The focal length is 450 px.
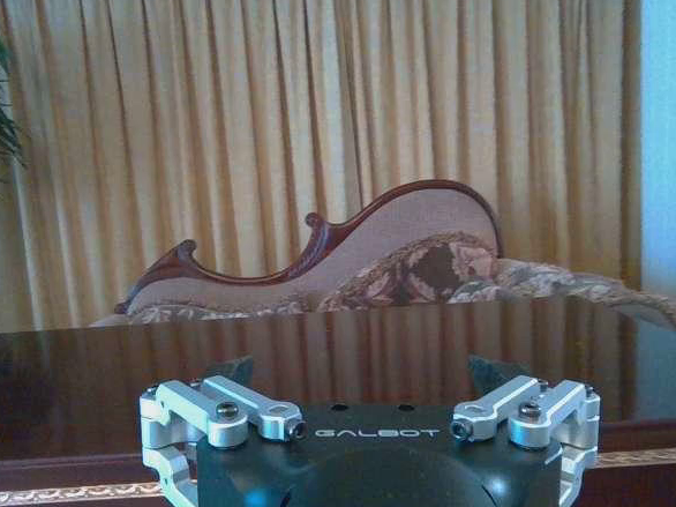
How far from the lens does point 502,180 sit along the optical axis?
2.474m

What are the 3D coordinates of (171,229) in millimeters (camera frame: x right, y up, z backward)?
(-922, 134, -2502)

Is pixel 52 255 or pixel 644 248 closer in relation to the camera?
pixel 644 248

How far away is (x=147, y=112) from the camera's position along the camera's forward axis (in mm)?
2426

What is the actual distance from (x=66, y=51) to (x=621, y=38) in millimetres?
2937

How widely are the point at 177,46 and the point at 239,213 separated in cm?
92.6

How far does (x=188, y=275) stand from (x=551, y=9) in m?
2.295

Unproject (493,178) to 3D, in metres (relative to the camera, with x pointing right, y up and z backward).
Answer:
(0.842, 0.408, -2.452)

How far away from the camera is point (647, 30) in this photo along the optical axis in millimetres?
1951

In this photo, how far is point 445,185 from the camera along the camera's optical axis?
6.348 feet

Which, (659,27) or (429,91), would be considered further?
(429,91)

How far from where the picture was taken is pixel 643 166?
6.714 ft

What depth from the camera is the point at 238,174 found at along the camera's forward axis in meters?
2.453

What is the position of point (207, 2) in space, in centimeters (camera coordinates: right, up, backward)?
(-68.6, 131.3, -237.2)

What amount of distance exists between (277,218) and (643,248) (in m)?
1.810

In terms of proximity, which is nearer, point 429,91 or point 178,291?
point 178,291

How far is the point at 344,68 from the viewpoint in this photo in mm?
2384

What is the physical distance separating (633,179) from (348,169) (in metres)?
1.552

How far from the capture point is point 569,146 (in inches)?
96.24

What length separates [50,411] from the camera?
1.581 ft

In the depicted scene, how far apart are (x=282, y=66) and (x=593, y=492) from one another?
240.3cm
